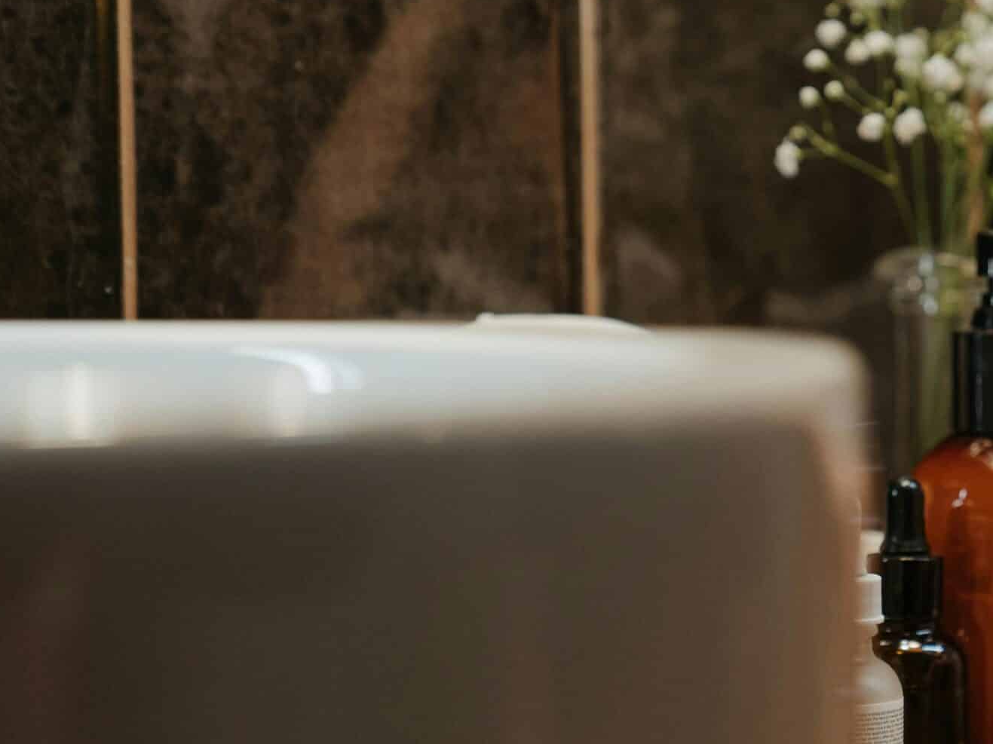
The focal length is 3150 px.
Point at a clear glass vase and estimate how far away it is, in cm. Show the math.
Pixel: (922, 345)
Edge pixels: (908, 475), (932, 251)
Span in pixels = √((932 - 908)² + (475 - 251)²) = 225 px
Real span ≈ 7.8 cm
Distance from the camera = focal length · real span / span in pixels = 3150 · 7.8 / 225 = 109.2 cm
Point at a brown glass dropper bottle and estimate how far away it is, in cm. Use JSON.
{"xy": [922, 684], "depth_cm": 89.2}
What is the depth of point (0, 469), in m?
0.501
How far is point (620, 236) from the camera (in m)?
1.091
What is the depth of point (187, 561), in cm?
50.5
